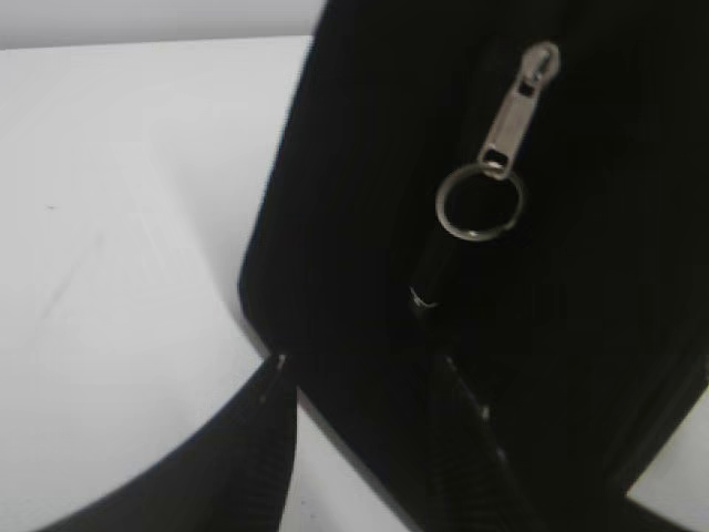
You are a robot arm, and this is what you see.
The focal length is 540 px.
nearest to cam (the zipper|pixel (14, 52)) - the zipper
